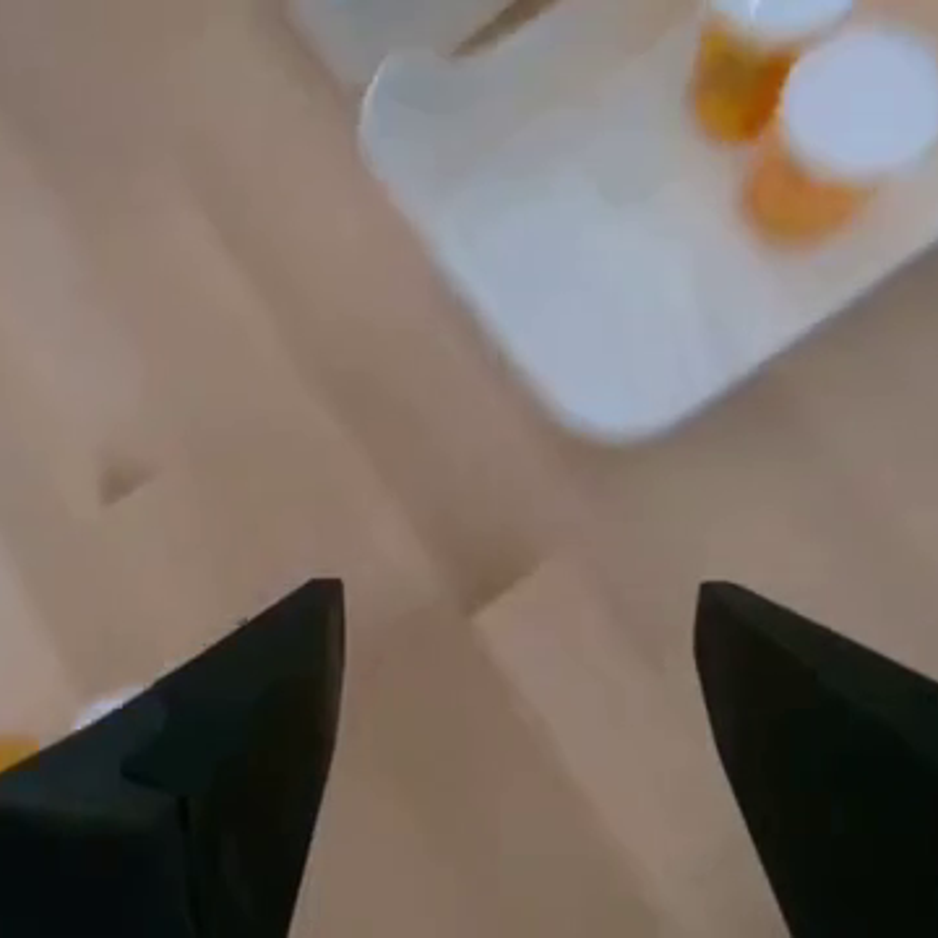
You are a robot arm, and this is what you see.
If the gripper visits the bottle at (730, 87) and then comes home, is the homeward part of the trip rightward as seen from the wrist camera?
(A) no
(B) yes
(A) no
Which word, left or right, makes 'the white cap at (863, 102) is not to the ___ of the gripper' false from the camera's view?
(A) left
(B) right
(B) right
